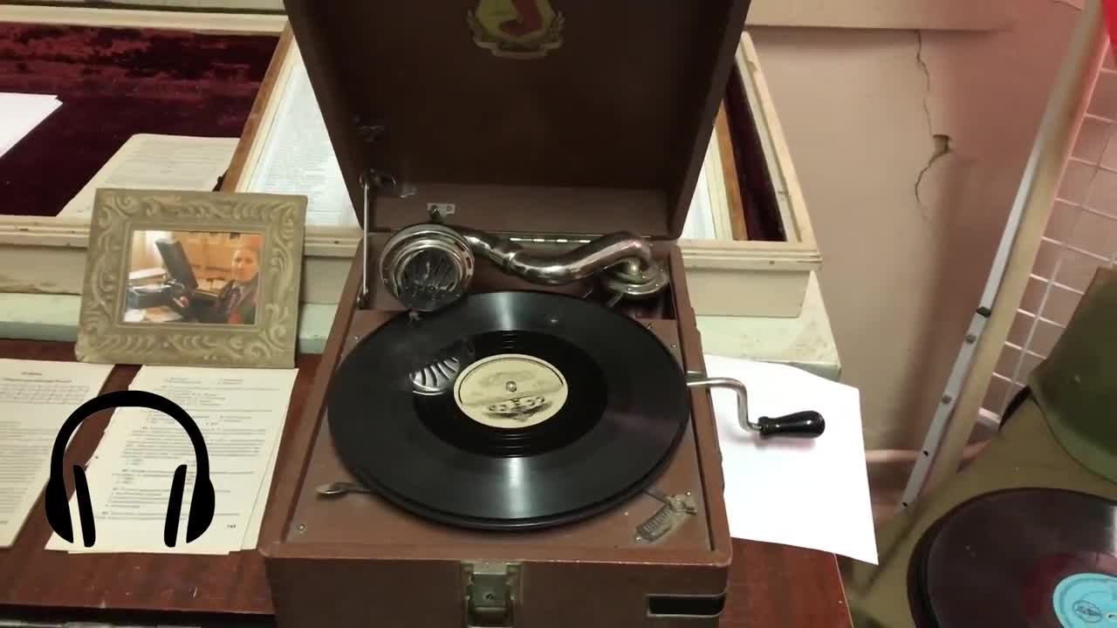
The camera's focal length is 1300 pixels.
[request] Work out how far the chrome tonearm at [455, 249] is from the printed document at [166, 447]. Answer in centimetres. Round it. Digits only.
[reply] 28
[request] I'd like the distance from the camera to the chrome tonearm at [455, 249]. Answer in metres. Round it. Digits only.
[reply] 1.00
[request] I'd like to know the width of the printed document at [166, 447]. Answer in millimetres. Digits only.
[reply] 159
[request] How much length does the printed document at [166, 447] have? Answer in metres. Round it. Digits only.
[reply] 0.23
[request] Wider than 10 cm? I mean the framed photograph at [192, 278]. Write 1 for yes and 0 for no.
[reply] 1
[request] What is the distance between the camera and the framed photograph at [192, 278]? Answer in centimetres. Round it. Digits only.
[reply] 109
